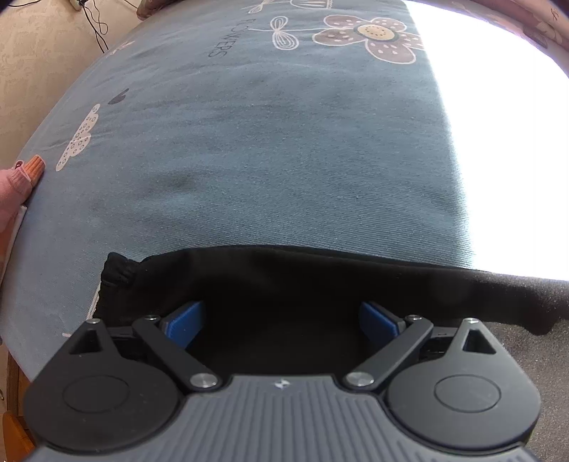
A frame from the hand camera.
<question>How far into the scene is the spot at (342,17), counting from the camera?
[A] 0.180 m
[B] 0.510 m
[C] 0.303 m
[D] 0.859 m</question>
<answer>C</answer>
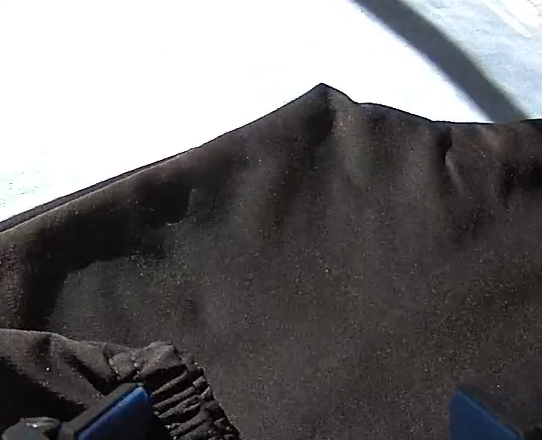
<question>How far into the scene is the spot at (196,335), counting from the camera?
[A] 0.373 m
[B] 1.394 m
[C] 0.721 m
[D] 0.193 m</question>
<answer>D</answer>
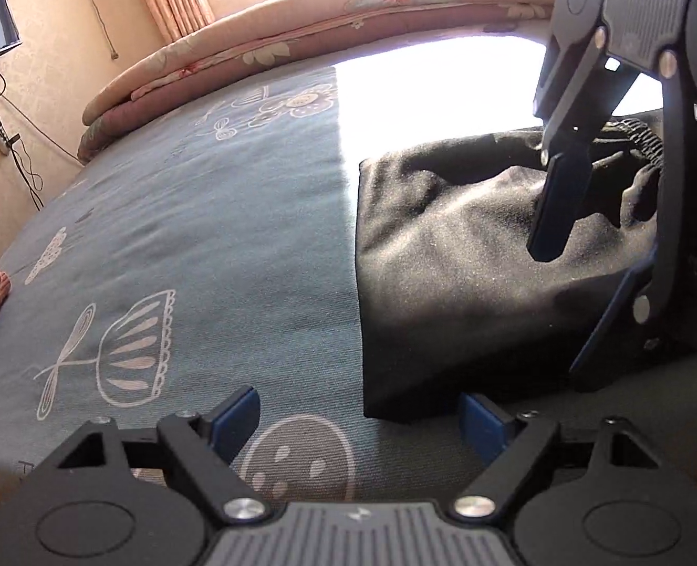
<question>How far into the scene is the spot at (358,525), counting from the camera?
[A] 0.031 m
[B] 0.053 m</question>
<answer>B</answer>
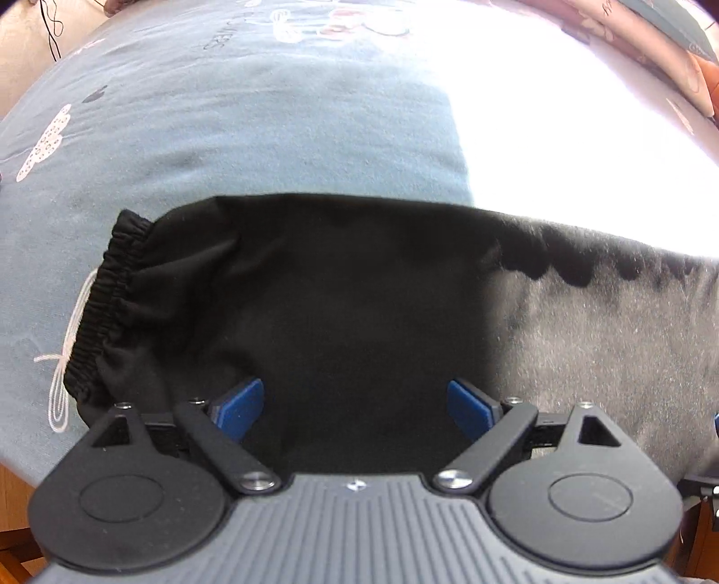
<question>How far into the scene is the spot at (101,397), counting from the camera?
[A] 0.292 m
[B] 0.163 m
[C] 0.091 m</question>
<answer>B</answer>
